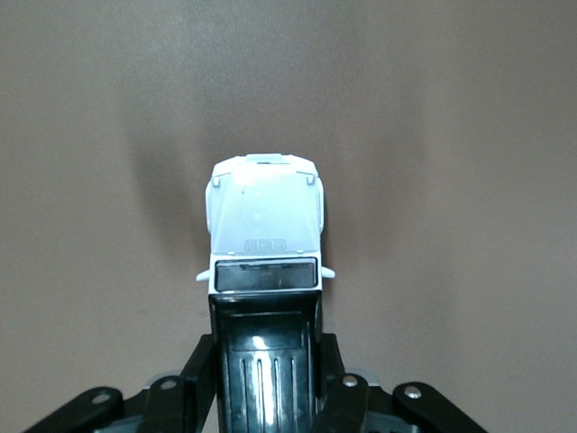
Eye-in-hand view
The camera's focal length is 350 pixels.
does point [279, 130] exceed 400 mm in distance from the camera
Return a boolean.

false

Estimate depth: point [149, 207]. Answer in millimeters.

169

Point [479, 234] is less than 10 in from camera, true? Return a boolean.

true

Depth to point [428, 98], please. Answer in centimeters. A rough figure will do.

17

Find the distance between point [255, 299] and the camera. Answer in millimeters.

134

